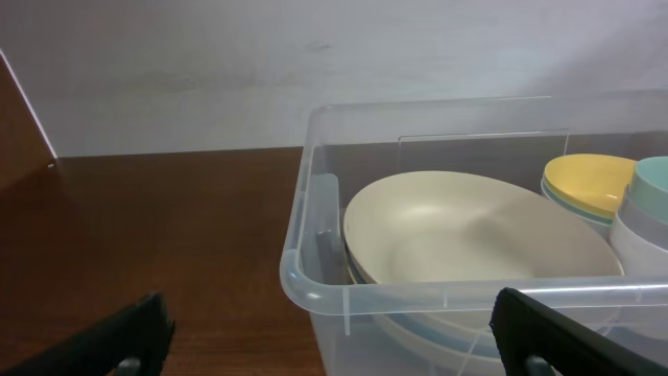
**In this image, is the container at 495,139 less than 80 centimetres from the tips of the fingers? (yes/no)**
yes

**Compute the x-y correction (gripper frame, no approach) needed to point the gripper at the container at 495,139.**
right: 18.5 centimetres, down: 4.8 centimetres

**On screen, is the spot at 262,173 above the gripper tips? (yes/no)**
yes

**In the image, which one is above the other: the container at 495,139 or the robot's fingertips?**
the container at 495,139

